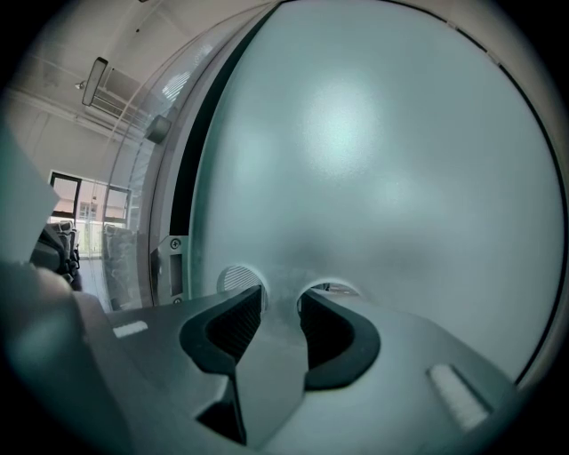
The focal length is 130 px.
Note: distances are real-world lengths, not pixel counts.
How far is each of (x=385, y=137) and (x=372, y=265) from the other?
124 millimetres

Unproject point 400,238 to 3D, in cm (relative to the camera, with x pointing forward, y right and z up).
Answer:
(10.0, 10.7, -1.4)

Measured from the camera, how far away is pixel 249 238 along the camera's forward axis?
0.119 metres

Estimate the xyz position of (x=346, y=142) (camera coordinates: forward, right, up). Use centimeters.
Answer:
(10.5, 5.7, 7.4)

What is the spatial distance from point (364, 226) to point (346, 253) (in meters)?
0.029

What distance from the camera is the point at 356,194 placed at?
0.347ft

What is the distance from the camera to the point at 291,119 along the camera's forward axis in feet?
0.370

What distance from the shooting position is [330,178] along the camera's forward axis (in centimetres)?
10.9

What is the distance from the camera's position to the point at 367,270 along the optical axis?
10.5 cm

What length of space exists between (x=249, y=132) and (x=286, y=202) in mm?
83

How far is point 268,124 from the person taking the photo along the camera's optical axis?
11.7 centimetres

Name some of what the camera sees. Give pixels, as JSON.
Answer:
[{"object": "small metal plate", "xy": [173, 267]}]

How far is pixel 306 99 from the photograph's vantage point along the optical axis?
110 millimetres

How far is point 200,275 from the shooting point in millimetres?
127

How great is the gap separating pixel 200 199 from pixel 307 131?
12.6cm
